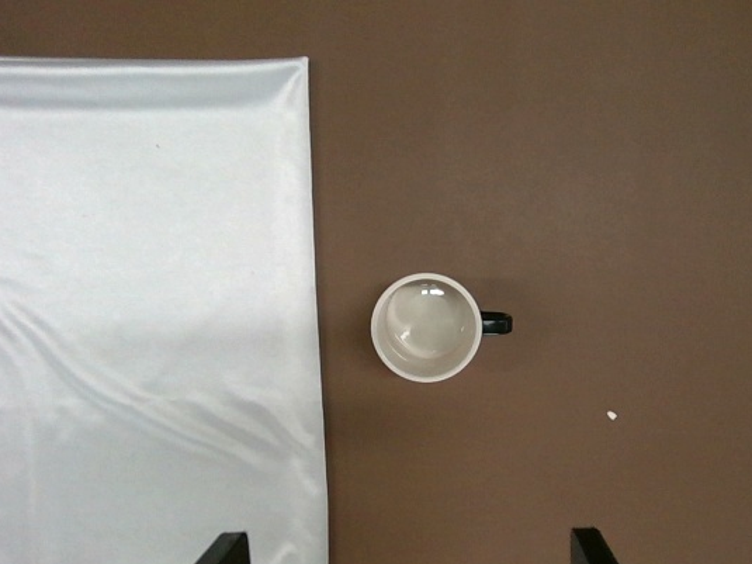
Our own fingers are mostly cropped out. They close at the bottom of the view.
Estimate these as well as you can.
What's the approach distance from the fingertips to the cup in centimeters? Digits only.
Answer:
39.3
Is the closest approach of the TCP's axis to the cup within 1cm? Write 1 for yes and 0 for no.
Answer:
0
